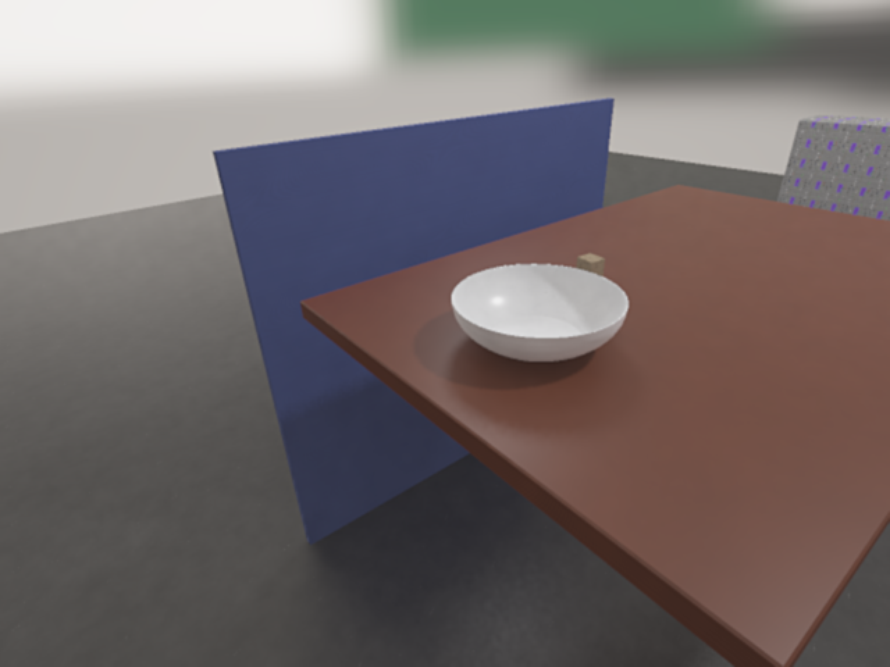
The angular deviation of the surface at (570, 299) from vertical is 47 deg.
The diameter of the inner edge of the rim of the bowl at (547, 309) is 20.0 centimetres.
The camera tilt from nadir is 61 deg.
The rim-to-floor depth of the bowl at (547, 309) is 5.5 centimetres.
